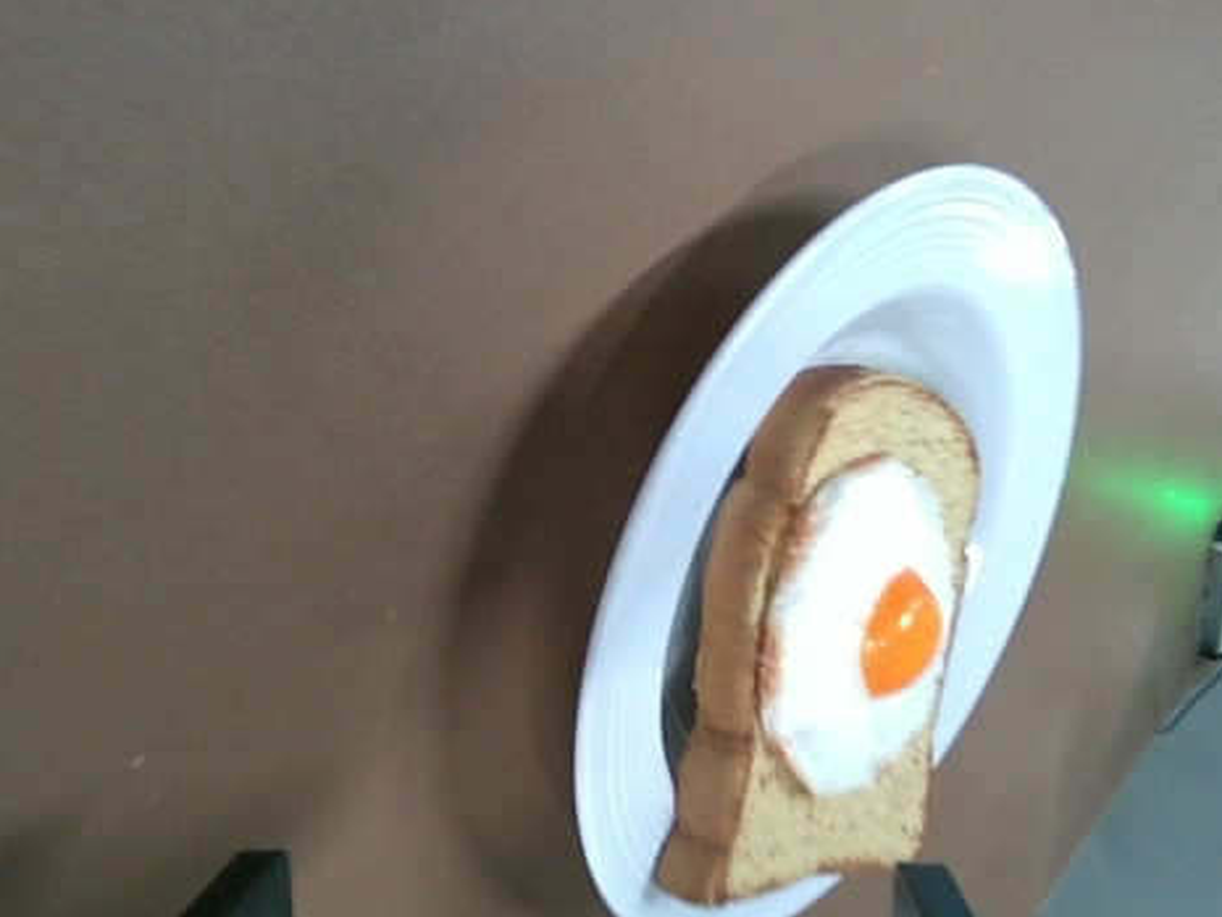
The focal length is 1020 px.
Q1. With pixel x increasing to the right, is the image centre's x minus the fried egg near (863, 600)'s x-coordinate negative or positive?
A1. Negative.

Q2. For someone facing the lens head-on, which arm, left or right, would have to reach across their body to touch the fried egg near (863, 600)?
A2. Right.

